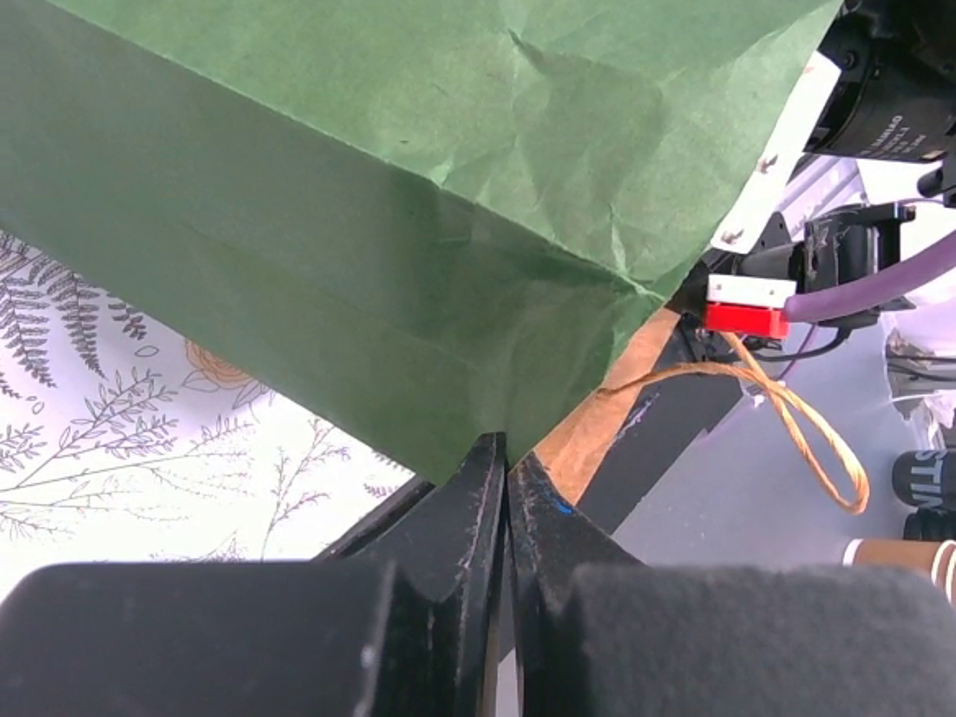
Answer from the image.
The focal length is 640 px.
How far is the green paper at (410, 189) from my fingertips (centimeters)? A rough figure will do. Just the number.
6
